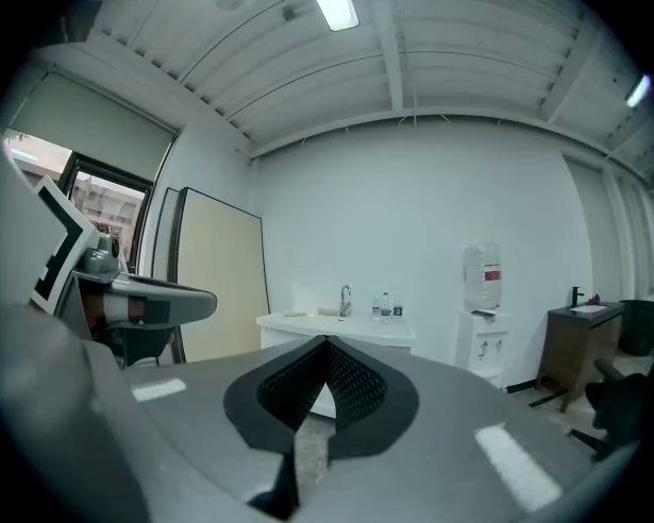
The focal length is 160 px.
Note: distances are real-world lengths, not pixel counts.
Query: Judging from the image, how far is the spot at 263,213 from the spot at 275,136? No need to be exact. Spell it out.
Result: One hundred nine centimetres.
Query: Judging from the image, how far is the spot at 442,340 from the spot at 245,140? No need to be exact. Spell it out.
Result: Three hundred twenty-one centimetres.
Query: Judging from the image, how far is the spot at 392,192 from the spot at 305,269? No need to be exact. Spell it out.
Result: One hundred seven centimetres.
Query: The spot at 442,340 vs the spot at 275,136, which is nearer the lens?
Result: The spot at 442,340.
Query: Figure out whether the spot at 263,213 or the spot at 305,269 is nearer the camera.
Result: The spot at 305,269.
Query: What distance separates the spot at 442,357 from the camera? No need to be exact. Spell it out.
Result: One hundred one centimetres.
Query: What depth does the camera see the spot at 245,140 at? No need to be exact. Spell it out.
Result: One hundred eighty-one centimetres.
